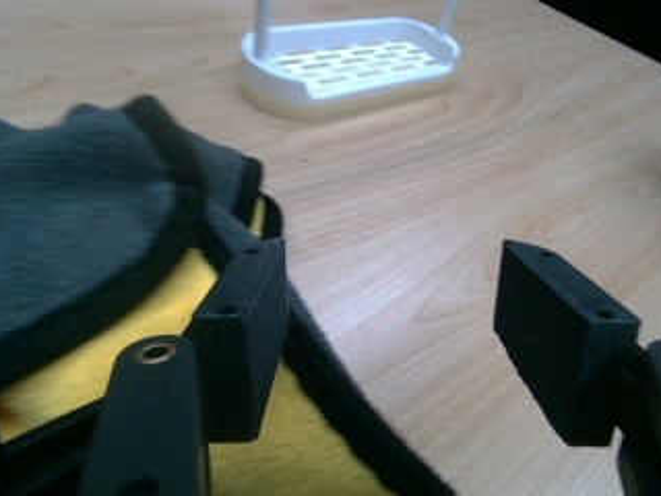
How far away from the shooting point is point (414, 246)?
21.2cm

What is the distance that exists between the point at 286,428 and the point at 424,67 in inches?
10.89

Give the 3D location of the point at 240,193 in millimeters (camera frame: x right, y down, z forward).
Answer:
(-36, -22, 181)

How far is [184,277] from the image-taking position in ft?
0.433

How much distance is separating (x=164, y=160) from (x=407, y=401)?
114 millimetres

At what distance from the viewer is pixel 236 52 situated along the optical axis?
1.018 ft

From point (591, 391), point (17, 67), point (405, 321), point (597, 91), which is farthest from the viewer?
point (597, 91)

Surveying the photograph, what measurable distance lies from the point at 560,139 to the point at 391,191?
0.516 feet

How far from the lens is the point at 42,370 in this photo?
0.105 meters

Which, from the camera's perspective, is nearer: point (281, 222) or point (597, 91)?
point (281, 222)

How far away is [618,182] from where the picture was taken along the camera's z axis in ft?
0.939

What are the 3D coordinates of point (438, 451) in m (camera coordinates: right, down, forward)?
(0.036, 0.068, 0.148)

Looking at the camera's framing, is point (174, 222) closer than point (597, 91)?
Yes

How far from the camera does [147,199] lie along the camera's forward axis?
0.448ft

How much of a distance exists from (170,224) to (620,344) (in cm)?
11.9

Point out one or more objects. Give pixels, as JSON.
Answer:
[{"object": "dark cloth", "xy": [46, 238]}]

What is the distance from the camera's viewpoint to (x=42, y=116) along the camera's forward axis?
0.228 m

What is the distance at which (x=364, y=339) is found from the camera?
172 millimetres
